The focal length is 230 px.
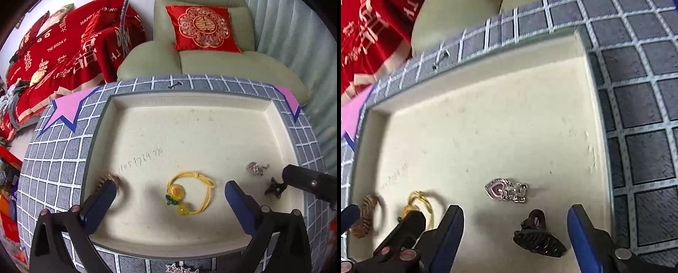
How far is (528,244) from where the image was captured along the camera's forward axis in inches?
5.33

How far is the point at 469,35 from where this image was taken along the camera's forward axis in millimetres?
274

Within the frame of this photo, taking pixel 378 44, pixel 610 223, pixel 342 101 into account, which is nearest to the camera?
pixel 610 223

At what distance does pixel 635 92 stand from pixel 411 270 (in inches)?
7.23

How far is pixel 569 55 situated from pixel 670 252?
0.17m

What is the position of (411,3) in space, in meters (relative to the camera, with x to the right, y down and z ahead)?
(-0.305, -0.421, 0.582)

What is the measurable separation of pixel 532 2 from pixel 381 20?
0.62 metres

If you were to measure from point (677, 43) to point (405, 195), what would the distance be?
0.31 metres

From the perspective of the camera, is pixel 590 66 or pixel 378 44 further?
pixel 378 44

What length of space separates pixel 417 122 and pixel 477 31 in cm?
13.7

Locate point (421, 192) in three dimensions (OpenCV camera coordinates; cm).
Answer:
(-8.8, 5.5, 21.3)

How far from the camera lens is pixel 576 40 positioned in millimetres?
169

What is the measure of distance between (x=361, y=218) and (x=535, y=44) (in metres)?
0.28

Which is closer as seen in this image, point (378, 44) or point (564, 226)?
point (564, 226)

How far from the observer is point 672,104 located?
143mm

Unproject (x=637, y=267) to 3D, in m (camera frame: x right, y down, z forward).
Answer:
(0.045, 0.046, 0.062)

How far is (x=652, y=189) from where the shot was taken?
0.13m

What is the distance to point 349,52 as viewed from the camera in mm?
823

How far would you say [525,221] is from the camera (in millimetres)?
146

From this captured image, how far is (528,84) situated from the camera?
7.94 inches

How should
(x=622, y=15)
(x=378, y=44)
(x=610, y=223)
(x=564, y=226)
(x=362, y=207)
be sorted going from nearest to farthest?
(x=610, y=223)
(x=564, y=226)
(x=622, y=15)
(x=362, y=207)
(x=378, y=44)

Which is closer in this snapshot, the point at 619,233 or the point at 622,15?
the point at 619,233

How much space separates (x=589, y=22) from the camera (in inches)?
7.92
